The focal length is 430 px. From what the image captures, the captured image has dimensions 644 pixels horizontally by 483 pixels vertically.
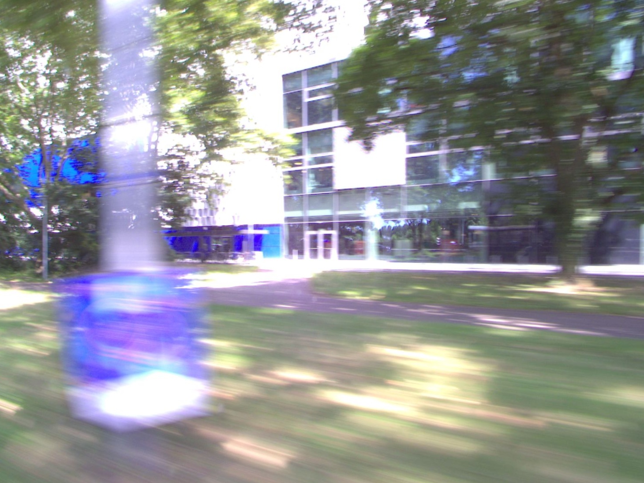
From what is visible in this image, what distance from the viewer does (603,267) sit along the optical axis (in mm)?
25247

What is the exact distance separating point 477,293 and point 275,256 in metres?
22.9

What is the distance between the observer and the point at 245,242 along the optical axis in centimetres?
3069

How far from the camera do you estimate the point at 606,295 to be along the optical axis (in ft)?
48.2

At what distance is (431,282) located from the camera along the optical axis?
19.5 metres

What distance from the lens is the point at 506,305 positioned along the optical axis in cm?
1258

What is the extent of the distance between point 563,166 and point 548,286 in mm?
5085

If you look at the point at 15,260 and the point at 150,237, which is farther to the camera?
the point at 15,260

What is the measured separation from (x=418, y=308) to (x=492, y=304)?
2.13m

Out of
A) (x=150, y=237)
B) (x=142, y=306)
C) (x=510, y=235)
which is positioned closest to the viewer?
(x=142, y=306)

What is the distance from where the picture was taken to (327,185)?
45.9m

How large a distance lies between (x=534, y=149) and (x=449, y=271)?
310 inches

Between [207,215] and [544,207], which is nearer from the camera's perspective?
[544,207]

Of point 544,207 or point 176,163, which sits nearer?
point 544,207

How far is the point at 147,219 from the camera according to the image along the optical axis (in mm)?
2657

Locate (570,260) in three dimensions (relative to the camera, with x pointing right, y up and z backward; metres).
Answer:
(9.43, -0.69, -17.39)

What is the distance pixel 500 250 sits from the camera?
93.9 feet

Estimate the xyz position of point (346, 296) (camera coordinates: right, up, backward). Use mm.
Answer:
(806, -1823, -14968)

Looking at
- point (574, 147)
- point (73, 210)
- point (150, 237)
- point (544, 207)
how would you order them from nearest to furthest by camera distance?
point (150, 237) < point (574, 147) < point (544, 207) < point (73, 210)

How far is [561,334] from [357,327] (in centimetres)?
329

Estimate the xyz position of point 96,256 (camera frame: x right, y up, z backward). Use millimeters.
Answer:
(-15318, -943, -28147)

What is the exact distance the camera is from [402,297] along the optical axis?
14.2 metres

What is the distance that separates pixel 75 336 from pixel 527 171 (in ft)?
63.6
